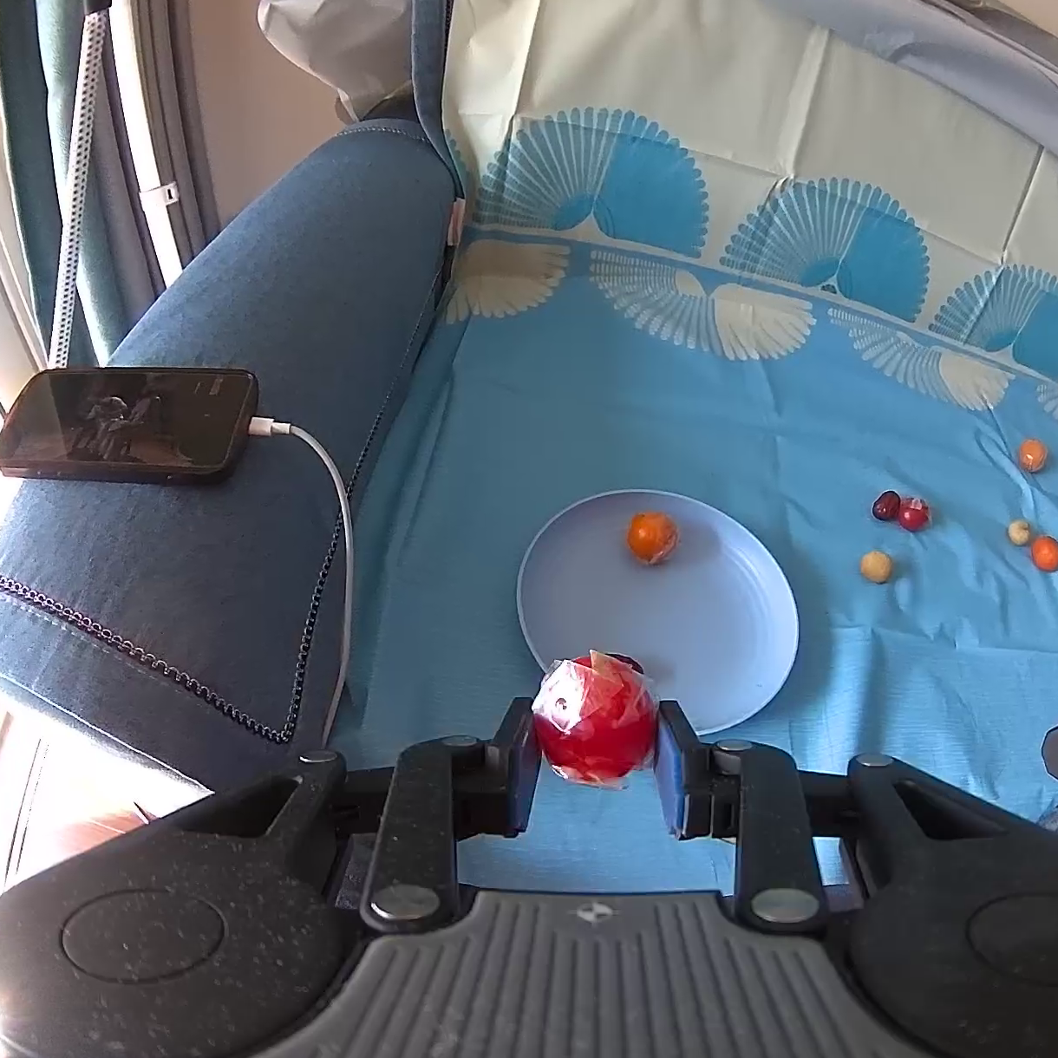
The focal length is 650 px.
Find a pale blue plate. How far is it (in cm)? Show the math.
Pixel: (707, 623)
Edge pixels: (530, 546), (794, 657)
Apparent span = sqrt((794 - 530)^2 + (657 - 546)^2) = 286 px
True span: about 20.3 cm
Depth = focal length * true span / apparent span = 650 * 20.3 / 286 = 46.1 cm
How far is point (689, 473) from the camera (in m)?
0.56
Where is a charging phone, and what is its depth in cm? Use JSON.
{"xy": [81, 423], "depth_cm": 26.6}
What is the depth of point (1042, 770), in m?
0.42
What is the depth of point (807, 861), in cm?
6.8
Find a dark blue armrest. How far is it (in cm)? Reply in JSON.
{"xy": [173, 623], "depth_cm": 25.4}
